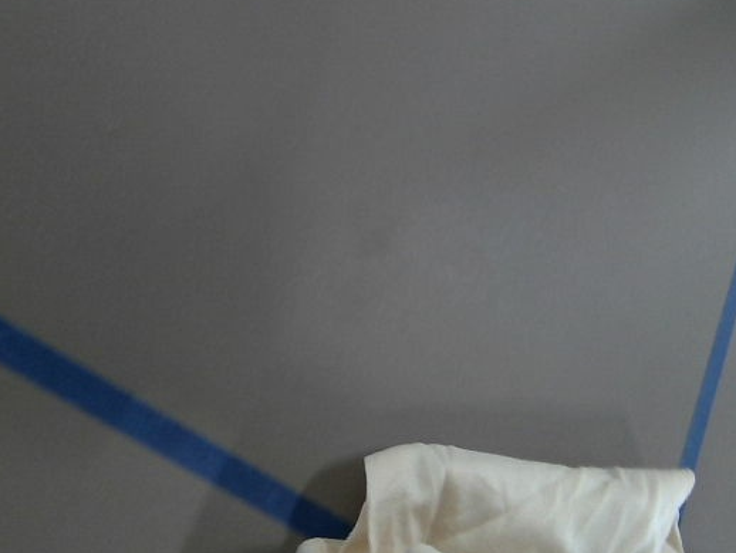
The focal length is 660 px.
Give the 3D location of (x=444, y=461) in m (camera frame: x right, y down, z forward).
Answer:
(0.024, 0.058, 0.206)

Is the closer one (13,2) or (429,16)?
(13,2)

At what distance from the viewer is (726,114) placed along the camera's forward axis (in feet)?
1.104

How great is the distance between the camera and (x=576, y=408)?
266 mm

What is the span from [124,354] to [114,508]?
0.140ft

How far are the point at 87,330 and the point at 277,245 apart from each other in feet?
0.209

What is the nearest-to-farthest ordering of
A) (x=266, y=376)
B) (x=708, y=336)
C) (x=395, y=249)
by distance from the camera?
(x=266, y=376) → (x=395, y=249) → (x=708, y=336)

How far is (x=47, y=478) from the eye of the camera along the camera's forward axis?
176 mm

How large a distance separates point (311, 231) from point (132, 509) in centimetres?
10.1

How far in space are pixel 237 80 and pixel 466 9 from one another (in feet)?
0.344

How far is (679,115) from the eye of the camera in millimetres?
319

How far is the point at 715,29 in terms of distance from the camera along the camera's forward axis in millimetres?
341

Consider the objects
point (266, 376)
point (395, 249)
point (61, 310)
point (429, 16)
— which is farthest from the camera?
point (429, 16)

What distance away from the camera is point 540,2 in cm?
28.6

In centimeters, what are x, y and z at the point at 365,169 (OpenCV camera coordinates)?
(-0.1, -3.8, 23.5)

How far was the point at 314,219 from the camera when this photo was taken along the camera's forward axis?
0.732 ft

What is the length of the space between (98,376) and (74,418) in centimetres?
1.3

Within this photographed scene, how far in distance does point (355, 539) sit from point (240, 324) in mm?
72

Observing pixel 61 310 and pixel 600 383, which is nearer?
pixel 61 310

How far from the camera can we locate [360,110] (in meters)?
0.237

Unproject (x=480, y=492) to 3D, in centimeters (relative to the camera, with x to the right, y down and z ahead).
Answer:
(3.5, 6.8, 20.8)

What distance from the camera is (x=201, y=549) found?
191 mm

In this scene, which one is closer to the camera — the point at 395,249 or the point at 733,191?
the point at 395,249
